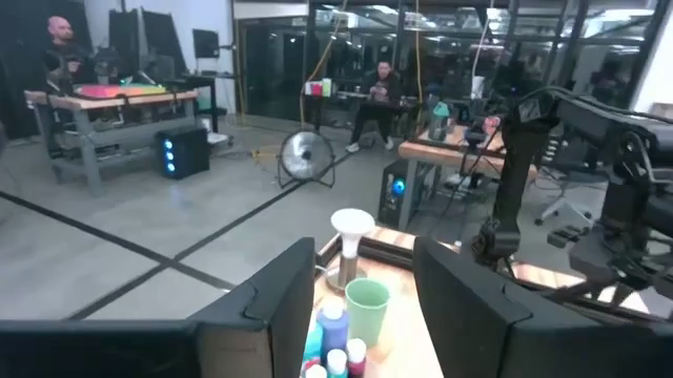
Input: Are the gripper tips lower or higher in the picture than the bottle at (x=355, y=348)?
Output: higher
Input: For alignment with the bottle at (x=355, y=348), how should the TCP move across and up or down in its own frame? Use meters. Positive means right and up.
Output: [0.014, -0.326]
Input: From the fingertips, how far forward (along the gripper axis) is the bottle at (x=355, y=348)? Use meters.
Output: 0.290
